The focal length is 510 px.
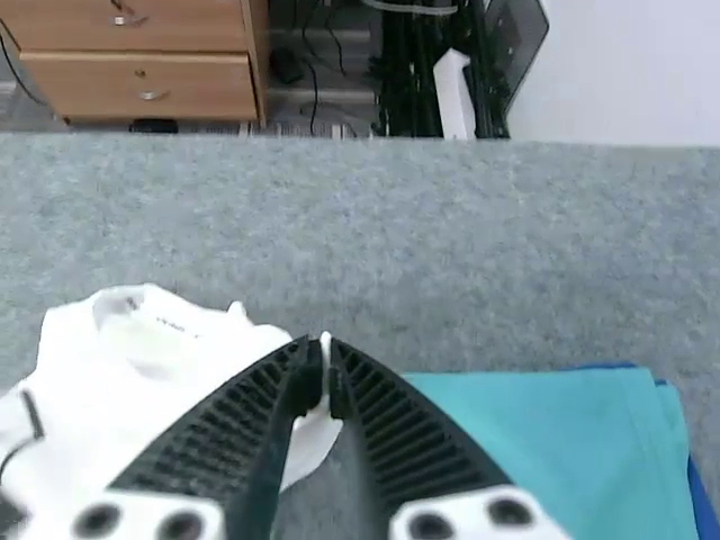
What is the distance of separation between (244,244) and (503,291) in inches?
7.37

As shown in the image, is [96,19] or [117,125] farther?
[117,125]

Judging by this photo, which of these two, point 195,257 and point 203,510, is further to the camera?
point 195,257

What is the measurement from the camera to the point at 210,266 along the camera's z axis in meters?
0.361

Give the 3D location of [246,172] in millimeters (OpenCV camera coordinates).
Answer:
(-82, -70, 392)

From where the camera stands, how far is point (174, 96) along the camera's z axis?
1136mm

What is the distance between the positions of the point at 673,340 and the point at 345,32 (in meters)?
1.261

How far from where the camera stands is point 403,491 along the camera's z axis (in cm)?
8.4

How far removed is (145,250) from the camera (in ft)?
1.197

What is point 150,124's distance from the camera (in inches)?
49.21

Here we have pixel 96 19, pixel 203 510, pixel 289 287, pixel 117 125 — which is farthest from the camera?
pixel 117 125

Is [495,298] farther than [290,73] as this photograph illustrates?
No

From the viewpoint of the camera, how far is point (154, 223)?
373 millimetres

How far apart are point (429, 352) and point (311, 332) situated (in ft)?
0.263

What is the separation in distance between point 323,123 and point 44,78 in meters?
0.607

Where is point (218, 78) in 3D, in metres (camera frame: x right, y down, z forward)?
(-0.286, -0.394, 1.088)

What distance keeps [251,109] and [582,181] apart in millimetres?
942

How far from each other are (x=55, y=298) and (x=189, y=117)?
94.8 centimetres

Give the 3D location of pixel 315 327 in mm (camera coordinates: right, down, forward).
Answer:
(-26, 44, 346)

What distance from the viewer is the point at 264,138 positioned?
405mm

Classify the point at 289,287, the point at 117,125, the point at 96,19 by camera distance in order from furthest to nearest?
the point at 117,125 → the point at 96,19 → the point at 289,287

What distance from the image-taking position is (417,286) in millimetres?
360

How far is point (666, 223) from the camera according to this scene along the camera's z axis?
0.383 meters
